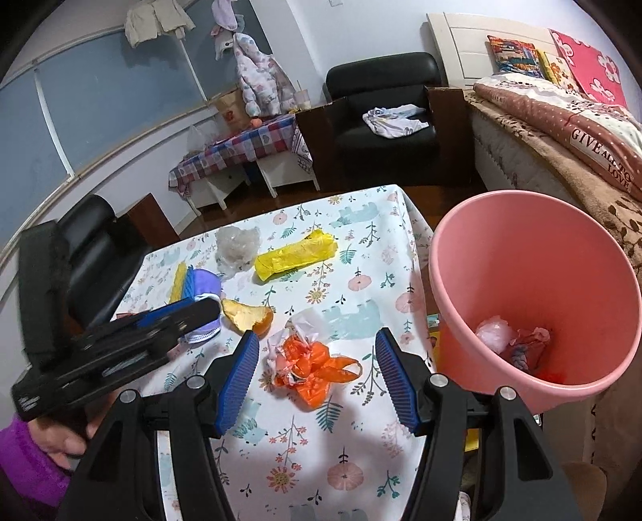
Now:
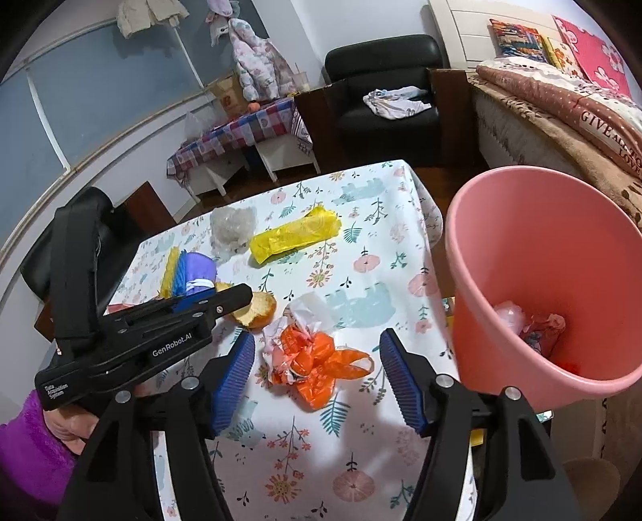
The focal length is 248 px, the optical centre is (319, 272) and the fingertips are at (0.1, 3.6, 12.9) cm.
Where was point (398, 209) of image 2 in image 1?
[389, 233]
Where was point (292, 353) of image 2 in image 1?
[293, 359]
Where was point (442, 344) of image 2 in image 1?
[423, 353]
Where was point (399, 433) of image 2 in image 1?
[384, 430]
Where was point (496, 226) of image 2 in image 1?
[481, 247]
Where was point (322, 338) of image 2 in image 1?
[319, 347]
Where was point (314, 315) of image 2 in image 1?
[312, 327]
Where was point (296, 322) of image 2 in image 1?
[297, 333]
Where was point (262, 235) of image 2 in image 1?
[266, 255]
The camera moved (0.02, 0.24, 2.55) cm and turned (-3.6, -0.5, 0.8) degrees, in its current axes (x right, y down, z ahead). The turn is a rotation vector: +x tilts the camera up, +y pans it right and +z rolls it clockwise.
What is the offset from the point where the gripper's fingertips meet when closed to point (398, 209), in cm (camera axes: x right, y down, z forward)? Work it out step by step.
Match in image 1: (389, 233)
Lens distortion: small
Without the rotation = (389, 233) rotated by (3.6, 0.5, -0.8) degrees = (392, 216)
Disparity in y = 216 - 209 = 7 px, too small to triangulate
Estimated depth ≈ 23.1 cm
Right of the camera ≈ 7.8 cm
Down from the camera ≈ -6.2 cm
Offset = (right, down, depth) - fingertips = (7.8, -6.2, 23.1) - (0.1, 3.6, 12.9) = (7.7, -9.8, 10.2) cm
If I closed now, would that point be between the fingertips? no
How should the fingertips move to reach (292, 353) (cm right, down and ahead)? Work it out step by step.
Match in image 1: (293, 359)
Lens distortion: too large to triangulate
Estimated depth ≈ 13.2 cm
Right of the camera ≈ -1.5 cm
Down from the camera ≈ 4.5 cm
Offset = (right, down, depth) - fingertips = (-1.5, 4.5, 13.2) - (0.1, 3.6, 12.9) = (-1.6, 0.9, 0.3) cm
If I closed now, would that point be between the fingertips? yes
